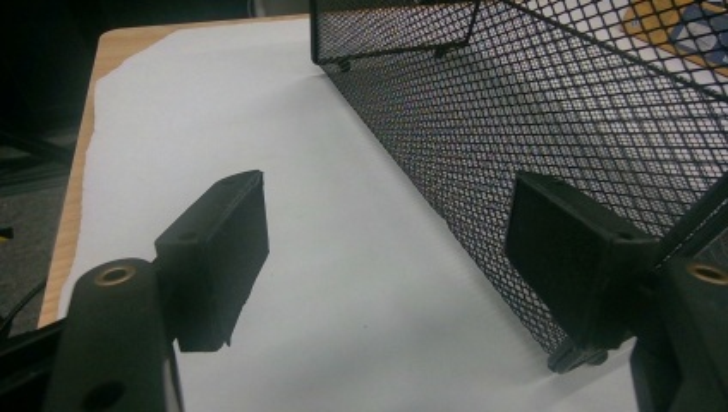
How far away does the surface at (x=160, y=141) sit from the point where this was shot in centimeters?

26

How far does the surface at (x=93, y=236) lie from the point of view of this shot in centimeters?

20

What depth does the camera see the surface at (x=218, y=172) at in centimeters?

24

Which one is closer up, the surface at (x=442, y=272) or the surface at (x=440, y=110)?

surface at (x=442, y=272)

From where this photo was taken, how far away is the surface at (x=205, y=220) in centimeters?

8

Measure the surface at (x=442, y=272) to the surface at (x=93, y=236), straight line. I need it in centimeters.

19

